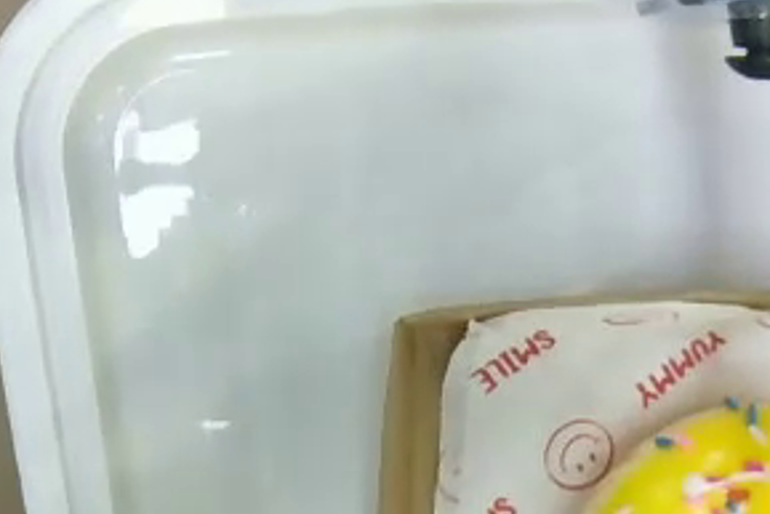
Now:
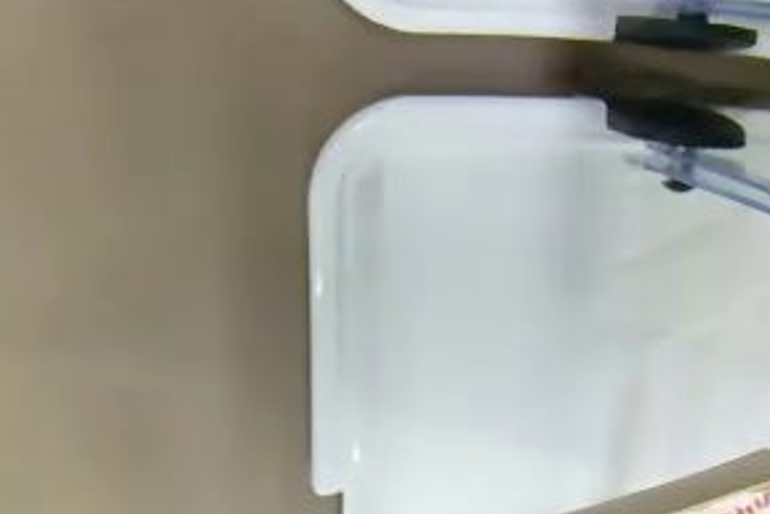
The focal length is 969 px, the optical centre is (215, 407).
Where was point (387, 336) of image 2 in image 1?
[198, 442]
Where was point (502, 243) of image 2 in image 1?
[412, 236]
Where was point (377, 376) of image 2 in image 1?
out of view
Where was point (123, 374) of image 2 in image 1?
out of view
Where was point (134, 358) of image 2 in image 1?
out of view
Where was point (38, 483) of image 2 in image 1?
out of view
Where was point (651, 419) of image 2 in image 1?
out of view
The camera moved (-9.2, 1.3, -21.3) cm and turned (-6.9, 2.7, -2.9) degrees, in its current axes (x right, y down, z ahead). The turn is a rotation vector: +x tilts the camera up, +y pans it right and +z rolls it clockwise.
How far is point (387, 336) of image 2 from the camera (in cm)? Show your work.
Match in image 1: (198, 442)
Lens distortion: small
Corrected for the turn = (198, 442) rotated by (6.9, -2.7, 2.9) degrees = (153, 323)
Parallax in x = 153 - 387 = -234 px
Pixels from centre = 153 - 215 = -62 px
Depth = (focal length * move right - pixels from centre * move ahead) / parallax = (969 * (-9.2) - (-62) * (-21.3)) / (-234) = (-8914.8 - 1320.6) / (-234) = -10235.4 / (-234) = 43.7 cm
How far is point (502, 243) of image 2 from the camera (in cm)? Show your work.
Match in image 1: (412, 236)
Lens distortion: too large to triangulate
Estimated depth ~ 41.7 cm
